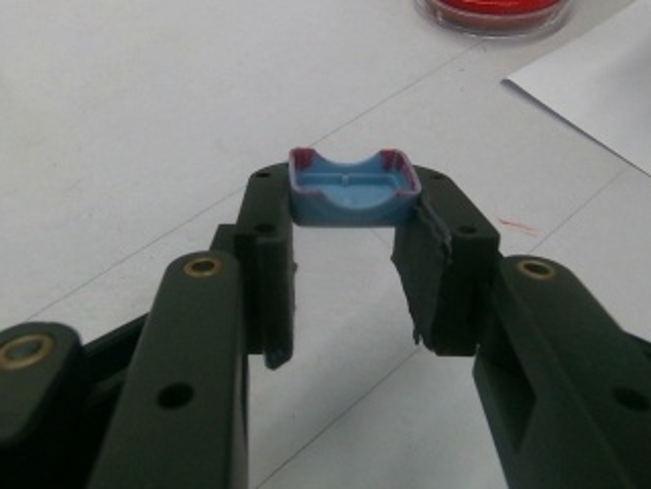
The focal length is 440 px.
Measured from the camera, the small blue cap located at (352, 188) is 8.6 cm away.
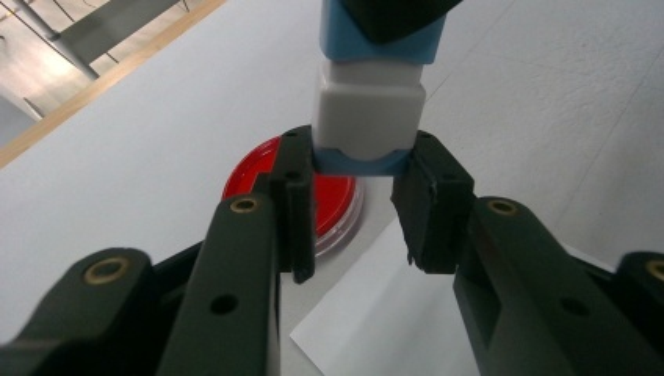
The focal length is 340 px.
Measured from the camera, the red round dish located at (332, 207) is 16.7 cm away.
